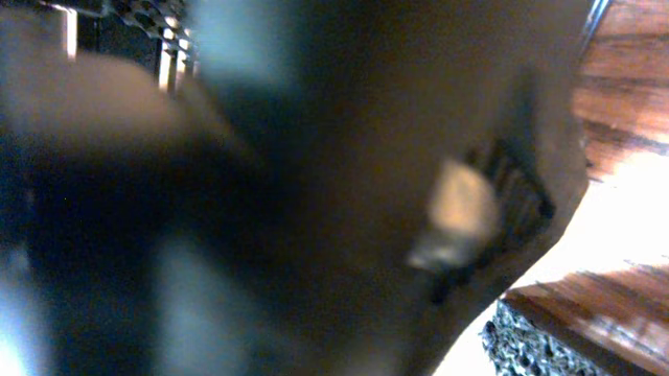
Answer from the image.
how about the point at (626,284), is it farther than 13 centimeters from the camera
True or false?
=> false
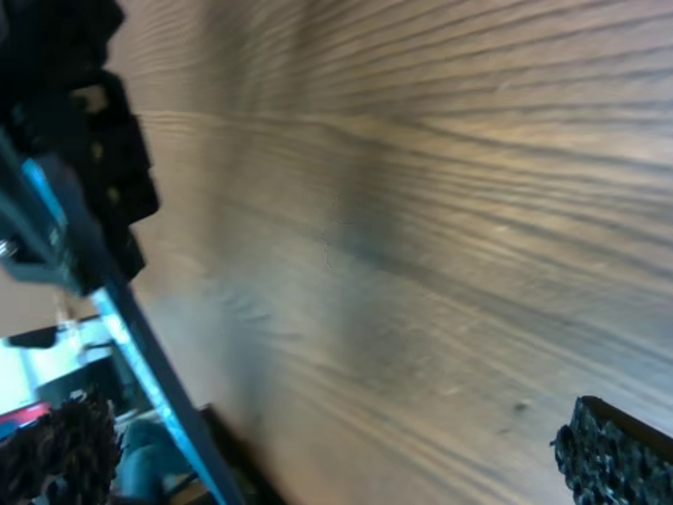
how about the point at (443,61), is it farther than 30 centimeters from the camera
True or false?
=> false
